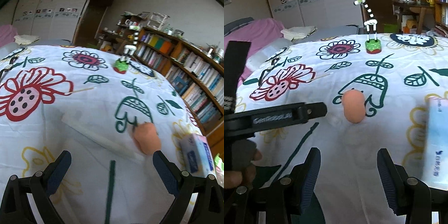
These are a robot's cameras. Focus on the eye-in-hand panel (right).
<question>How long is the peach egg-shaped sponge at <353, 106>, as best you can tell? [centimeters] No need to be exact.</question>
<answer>Along its longest axis, the peach egg-shaped sponge at <353, 106> measures 6 cm.</answer>
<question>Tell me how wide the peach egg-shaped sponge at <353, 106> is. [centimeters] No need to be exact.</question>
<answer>The estimated width of the peach egg-shaped sponge at <353, 106> is 3 cm.</answer>
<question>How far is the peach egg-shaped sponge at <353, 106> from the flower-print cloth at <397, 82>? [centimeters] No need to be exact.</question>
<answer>A straight line from the peach egg-shaped sponge at <353, 106> to the flower-print cloth at <397, 82> would be 12 cm long.</answer>
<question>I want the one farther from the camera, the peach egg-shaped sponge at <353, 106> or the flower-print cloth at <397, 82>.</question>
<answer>Of the peach egg-shaped sponge at <353, 106> and the flower-print cloth at <397, 82>, the one sitting further away is the flower-print cloth.</answer>
